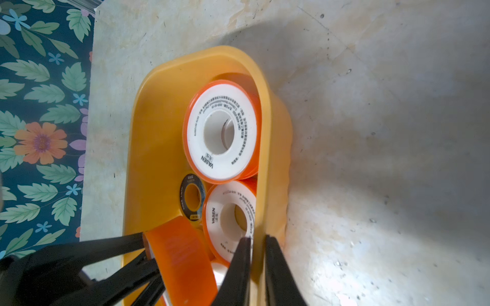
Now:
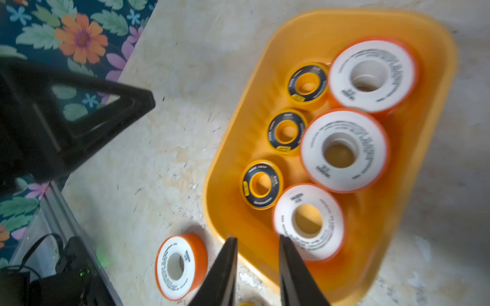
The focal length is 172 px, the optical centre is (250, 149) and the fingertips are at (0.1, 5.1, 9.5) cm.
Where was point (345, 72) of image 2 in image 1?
[199, 133]
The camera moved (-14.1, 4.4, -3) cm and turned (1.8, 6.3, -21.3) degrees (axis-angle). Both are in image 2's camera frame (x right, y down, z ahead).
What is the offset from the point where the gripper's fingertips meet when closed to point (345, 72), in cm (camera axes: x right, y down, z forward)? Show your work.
Same point in image 1: (199, 133)
Lens distortion: small
Without the rotation = (199, 133) rotated by (-1.8, -6.3, 21.3) degrees = (187, 116)
Parallax in x = 187 - 345 = -158 px
Pixels from centre = 187 - 250 = -63 px
Depth = (focal length * move right - pixels from centre * move ahead) / parallax = (172 * (-14.1) - (-63) * (-3)) / (-158) = (-2425.2 - 189) / (-158) = -2614.2 / (-158) = 16.5 cm
Right of the camera ≈ 9.0 cm
Down from the camera ≈ -7.0 cm
From the fingertips = (right, down, depth) - fingertips = (9.0, -7.0, 16.5) - (0.1, 5.1, 9.5) = (8.9, -12.1, 7.0) cm
Would closing now pinch that exact spot? no
